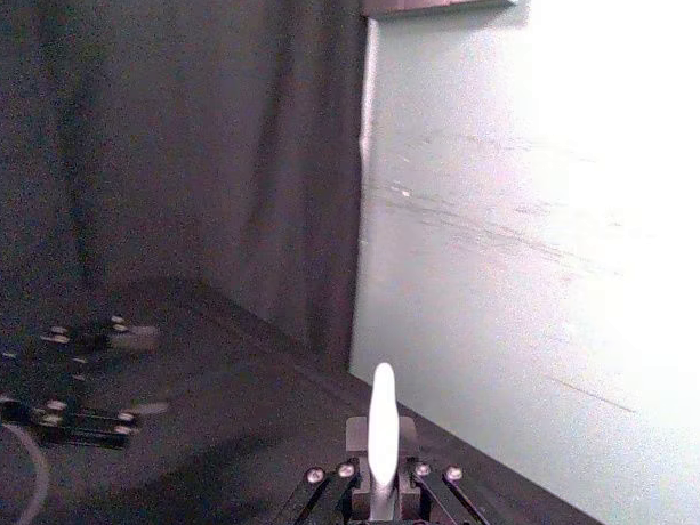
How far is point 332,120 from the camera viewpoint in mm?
826

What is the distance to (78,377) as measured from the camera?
31.7 cm

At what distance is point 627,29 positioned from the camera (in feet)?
1.81

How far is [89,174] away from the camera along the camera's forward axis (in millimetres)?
701

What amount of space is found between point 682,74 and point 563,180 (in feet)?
0.58

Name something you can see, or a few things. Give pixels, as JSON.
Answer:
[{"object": "handle", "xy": [383, 427]}]

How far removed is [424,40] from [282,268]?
1.606 ft

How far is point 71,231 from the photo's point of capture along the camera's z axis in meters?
0.71

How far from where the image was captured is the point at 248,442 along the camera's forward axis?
0.43m

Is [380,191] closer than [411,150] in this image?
No

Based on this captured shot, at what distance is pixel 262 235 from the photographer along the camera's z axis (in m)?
0.87

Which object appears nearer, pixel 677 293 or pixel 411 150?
pixel 677 293

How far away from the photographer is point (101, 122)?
2.249 ft

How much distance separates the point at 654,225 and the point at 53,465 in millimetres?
710

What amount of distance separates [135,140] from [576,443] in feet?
2.77

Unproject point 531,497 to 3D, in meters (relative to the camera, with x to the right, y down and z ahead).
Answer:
(0.157, 0.204, 0.387)

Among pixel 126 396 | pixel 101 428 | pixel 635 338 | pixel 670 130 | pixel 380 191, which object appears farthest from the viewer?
pixel 380 191

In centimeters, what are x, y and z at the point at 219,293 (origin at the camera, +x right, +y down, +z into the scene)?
(-22.7, 5.5, 78.3)
